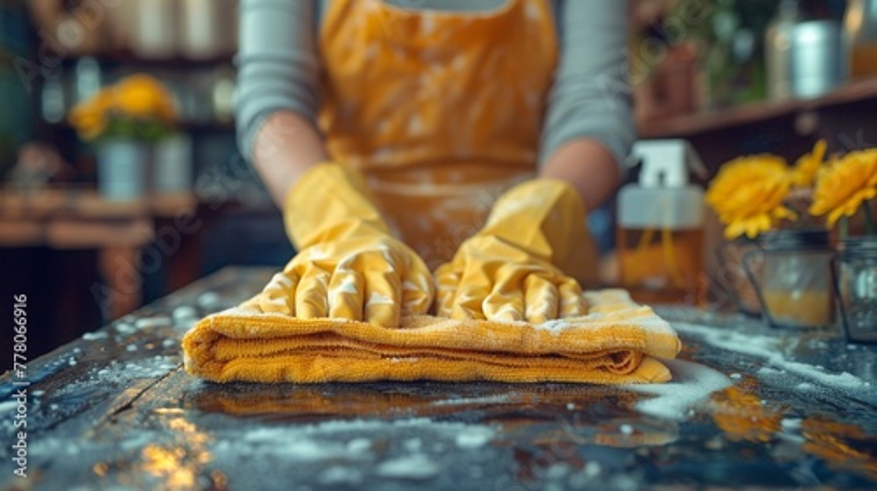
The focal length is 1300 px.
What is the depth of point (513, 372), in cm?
92.2
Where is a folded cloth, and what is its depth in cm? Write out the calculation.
Position in the image: (435, 346)
Endpoints: (183, 349), (681, 346)
Apparent span = sqrt((681 - 183)^2 + (349 - 346)^2) = 498 px
Physical span: about 35.3 cm
Distance = focal length * physical span / apparent span = 1300 * 35.3 / 498 = 92.1 cm
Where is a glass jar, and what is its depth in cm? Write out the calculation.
Position in the image: (793, 277)
Endpoints: (781, 230), (807, 327)
Apparent span = sqrt((807 - 781)^2 + (327 - 230)^2) = 100 px
Physical span: about 8.8 cm
Distance = focal length * physical span / apparent span = 1300 * 8.8 / 100 = 114.4 cm
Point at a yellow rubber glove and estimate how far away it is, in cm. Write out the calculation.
Position in the image: (344, 256)
Endpoints: (292, 190), (397, 325)
Apparent span = sqrt((397 - 292)^2 + (325 - 190)^2) = 171 px
Physical span: about 13.8 cm
Distance = focal length * physical span / apparent span = 1300 * 13.8 / 171 = 104.9 cm
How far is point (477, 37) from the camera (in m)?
1.447
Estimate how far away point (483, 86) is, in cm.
146.5
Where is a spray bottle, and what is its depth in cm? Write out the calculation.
Position in the image: (662, 227)
Endpoints: (660, 302), (663, 141)
Apparent span = sqrt((663 - 660)^2 + (302 - 141)^2) = 161 px
Physical span: about 16.9 cm
Distance = focal length * physical span / apparent span = 1300 * 16.9 / 161 = 136.5 cm
